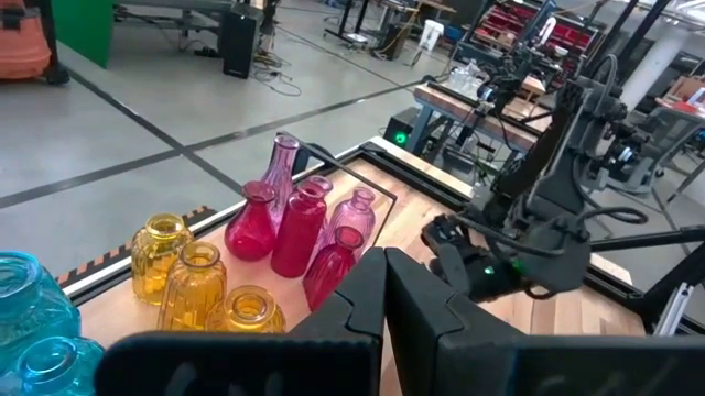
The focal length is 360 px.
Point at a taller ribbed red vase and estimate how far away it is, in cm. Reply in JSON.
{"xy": [304, 212], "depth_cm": 43.0}
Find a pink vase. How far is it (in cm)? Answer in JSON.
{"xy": [334, 262], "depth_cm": 44.2}
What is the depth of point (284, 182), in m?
0.500
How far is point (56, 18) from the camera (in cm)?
269.8
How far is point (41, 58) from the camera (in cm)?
220.8
